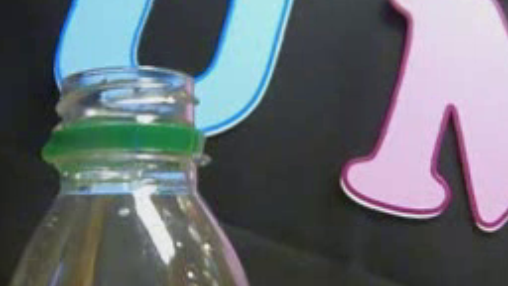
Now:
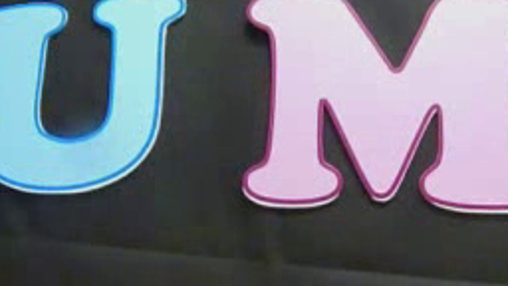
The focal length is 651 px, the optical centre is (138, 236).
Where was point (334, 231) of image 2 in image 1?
[427, 250]
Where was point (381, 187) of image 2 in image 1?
[490, 216]
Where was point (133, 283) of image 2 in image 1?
hidden
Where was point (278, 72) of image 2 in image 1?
[409, 64]
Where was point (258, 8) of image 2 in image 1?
out of view
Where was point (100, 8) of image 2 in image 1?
out of view
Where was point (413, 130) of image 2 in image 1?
out of view
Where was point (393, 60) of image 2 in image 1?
out of view
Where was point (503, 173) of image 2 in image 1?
out of view
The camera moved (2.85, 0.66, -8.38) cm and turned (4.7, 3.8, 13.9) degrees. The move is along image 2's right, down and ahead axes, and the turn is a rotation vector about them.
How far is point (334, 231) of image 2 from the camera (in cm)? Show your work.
In image 1: (427, 250)
Lens distortion: too large to triangulate
Depth ~ 72.3 cm
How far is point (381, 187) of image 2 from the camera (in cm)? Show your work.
In image 1: (490, 216)
Lens distortion: too large to triangulate
Depth ~ 70.7 cm
